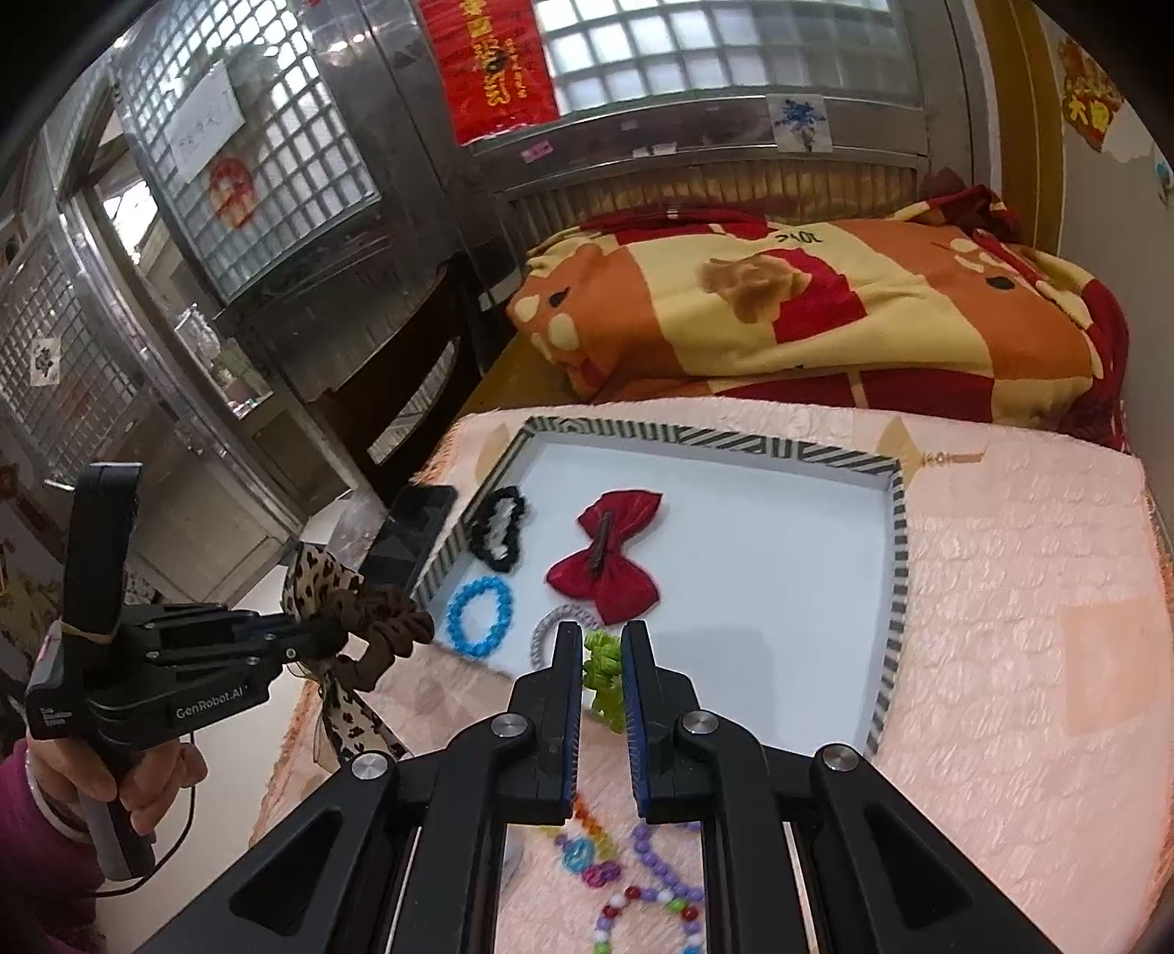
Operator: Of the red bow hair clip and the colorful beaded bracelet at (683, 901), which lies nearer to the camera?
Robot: The colorful beaded bracelet.
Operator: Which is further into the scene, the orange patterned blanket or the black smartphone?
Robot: The black smartphone.
